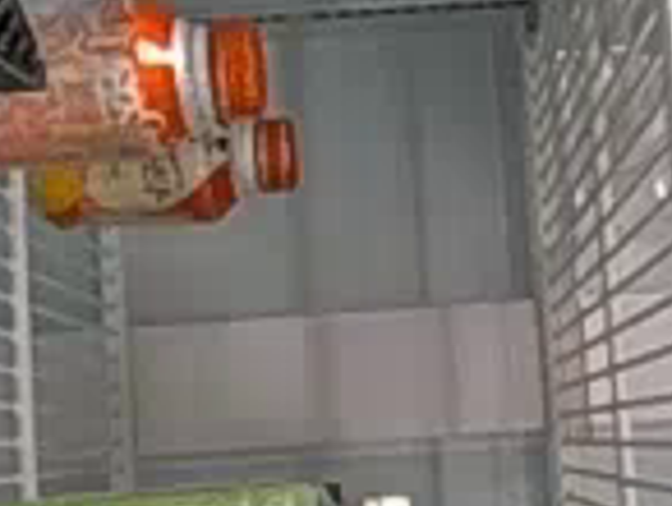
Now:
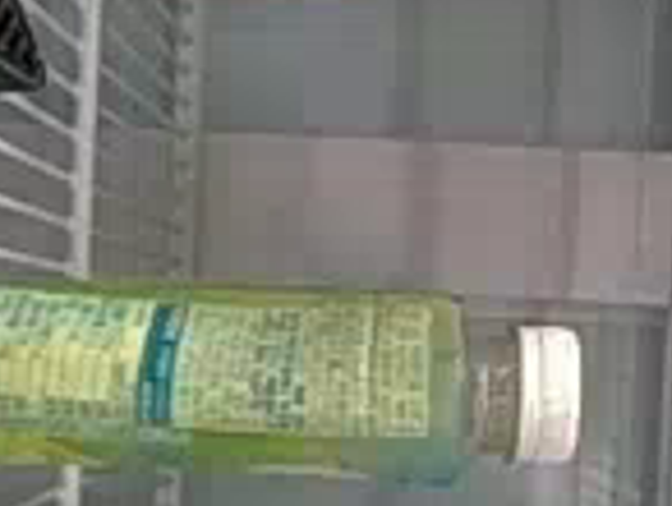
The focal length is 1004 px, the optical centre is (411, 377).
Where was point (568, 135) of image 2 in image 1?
[441, 293]
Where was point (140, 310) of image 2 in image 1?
out of view
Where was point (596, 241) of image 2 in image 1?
[474, 382]
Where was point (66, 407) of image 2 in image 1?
out of view
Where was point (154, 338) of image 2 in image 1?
out of view
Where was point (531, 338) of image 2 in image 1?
out of view
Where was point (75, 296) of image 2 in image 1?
out of view
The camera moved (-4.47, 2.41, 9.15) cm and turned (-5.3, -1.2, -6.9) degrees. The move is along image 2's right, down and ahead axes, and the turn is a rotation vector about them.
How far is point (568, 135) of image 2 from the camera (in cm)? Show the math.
Same point in image 1: (441, 293)
Lens distortion: small
Corrected for the turn = (441, 293) rotated by (5.3, 1.2, 6.9) degrees = (478, 204)
Disparity in x = 478 - 568 = -90 px
Pixels from centre = 478 - 411 = 67 px
Depth = (focal length * move right - pixels from centre * move ahead) / disparity = (1004 * (-4.47) - 67 * 9.15) / (-90) = (-4487.88 - 613.05) / (-90) = -5100.93 / (-90) = 56.7 cm
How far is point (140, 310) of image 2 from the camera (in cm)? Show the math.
Same point in image 1: out of view, so can't triangulate
Depth by eye: about 28.3 cm
